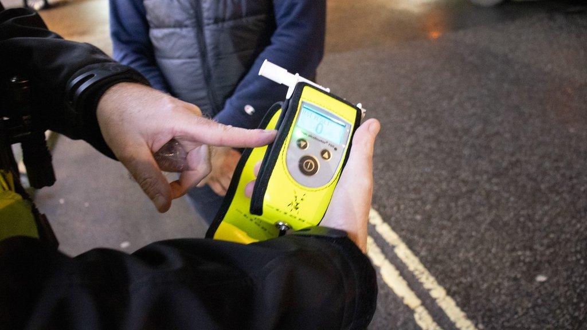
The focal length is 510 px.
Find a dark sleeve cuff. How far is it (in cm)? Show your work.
Pixel: (92, 95)
Edge pixels: (82, 137), (108, 63)
Span in the image = √((108 − 82)² + (137 − 63)²) = 78 px
True span ≈ 8.1 cm
Depth = focal length × true span ÷ span in the image = 510 × 8.1 ÷ 78 = 53.0 cm
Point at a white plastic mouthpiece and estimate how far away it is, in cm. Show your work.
Pixel: (285, 77)
Edge pixels: (261, 68), (328, 91)
Span in the image = √((328 − 261)² + (91 − 68)²) = 71 px
True span ≈ 8.1 cm
Depth = focal length × true span ÷ span in the image = 510 × 8.1 ÷ 71 = 58.2 cm
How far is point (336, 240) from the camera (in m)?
0.455
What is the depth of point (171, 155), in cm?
54.0
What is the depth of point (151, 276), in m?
0.357
